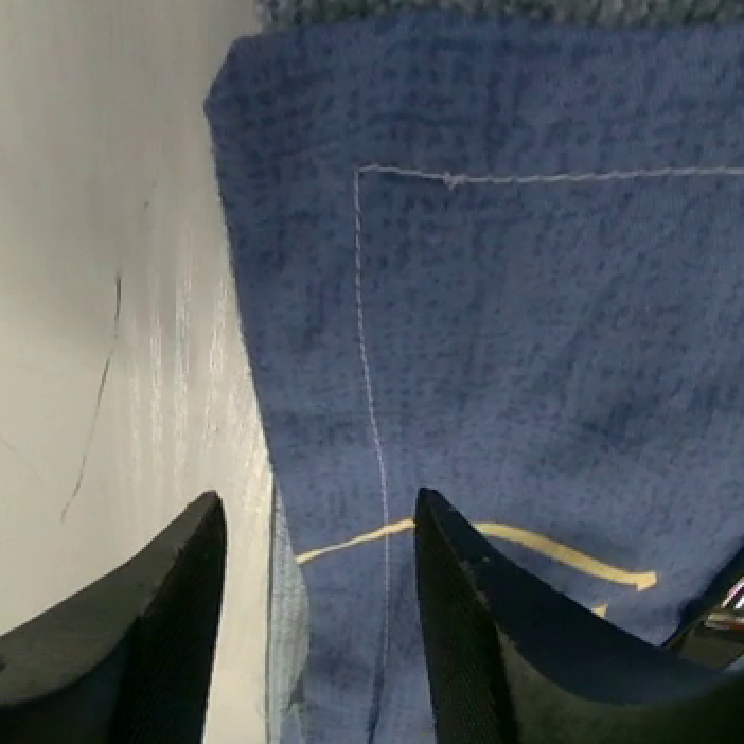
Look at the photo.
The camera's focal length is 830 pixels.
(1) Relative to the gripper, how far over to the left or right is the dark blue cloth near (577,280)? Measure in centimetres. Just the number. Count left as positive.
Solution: -4.0
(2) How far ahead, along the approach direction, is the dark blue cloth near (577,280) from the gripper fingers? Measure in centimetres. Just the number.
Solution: 1.2
